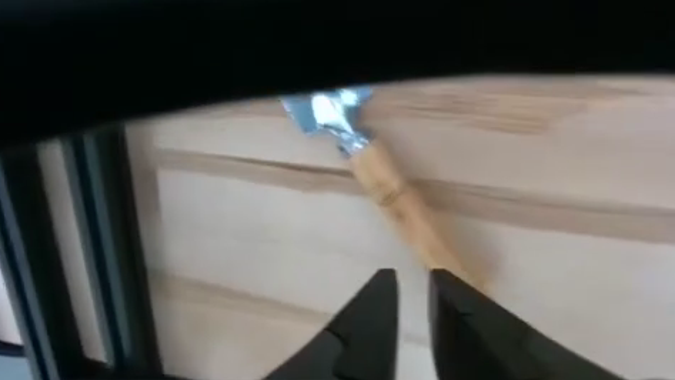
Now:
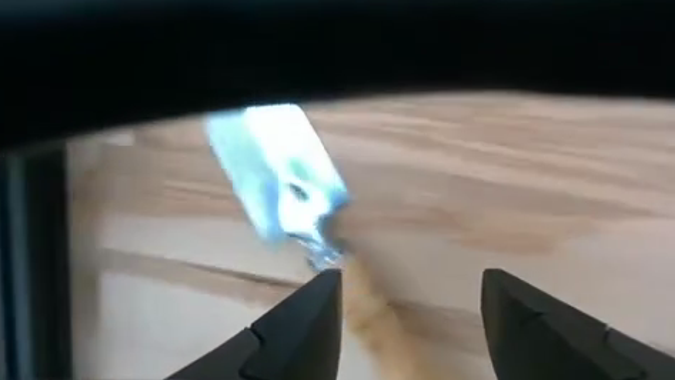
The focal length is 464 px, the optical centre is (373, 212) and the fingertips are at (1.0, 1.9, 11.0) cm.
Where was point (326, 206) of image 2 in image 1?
[353, 99]
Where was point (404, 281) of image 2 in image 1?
[423, 162]
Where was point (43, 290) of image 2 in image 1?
[111, 189]
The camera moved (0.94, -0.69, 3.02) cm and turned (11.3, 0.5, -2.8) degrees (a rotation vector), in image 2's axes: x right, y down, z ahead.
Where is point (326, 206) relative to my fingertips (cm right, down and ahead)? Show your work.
Match in image 1: (353, 99)
Lens distortion: small
Corrected for the turn = (353, 99) rotated by (-11.3, -0.5, 2.8) degrees = (353, 192)
Parallax in x = 353 − 326 = 27 px
Pixels from centre = 353 − 373 = -20 px
Depth = (focal length × move right − pixels from centre × move ahead) ÷ parallax = (464 × 0.94 − (-20) × 3.02) ÷ 27 = (436.16 − (-60.4)) ÷ 27 = 496.56 ÷ 27 = 18.4 cm
Right of the camera = (x − centre x) × depth ÷ focal length = (326 − 373) × 18.4 ÷ 464 = -1.9 cm
Down from the camera = (y − centre y) × depth ÷ focal length = (206 − 212) × 18.4 ÷ 464 = -0.2 cm
From the fingertips = (right, down, depth) − fingertips = (-1.9, -0.2, 18.4) − (1.0, 1.9, 11.0) = (-2.9, -2.1, 7.4) cm
Between the fingers? no
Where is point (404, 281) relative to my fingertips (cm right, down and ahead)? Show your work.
Match in image 1: (423, 162)
Lens distortion: small
Corrected for the turn = (423, 162) rotated by (-11.3, -0.5, 2.8) degrees = (419, 256)
Parallax in y = 256 − 281 = -25 px
Pixels from centre = 256 − 212 = 44 px
Depth = (focal length × move down − pixels from centre × move ahead) ÷ parallax = (464 × (-0.69) − 44 × 3.02) ÷ (-25) = (-320.16 − 132.88) ÷ (-25) = -453.04 ÷ (-25) = 18.1 cm
Right of the camera = (x − centre x) × depth ÷ focal length = (404 − 373) × 18.1 ÷ 464 = 1.2 cm
Down from the camera = (y − centre y) × depth ÷ focal length = (281 − 212) × 18.1 ÷ 464 = 2.7 cm
From the fingertips = (right, down, depth) − fingertips = (1.2, 2.7, 18.1) − (1.0, 1.9, 11.0) = (0.2, 0.8, 7.1) cm
Between the fingers? no
